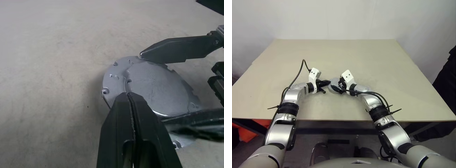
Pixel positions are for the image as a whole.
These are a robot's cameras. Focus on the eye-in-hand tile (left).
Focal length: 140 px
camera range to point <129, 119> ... 6.5cm
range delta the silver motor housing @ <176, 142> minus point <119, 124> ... 2.9cm
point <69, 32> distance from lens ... 19.4cm
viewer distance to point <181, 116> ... 9.3cm
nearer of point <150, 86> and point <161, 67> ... Point <150, 86>
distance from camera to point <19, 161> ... 9.2cm
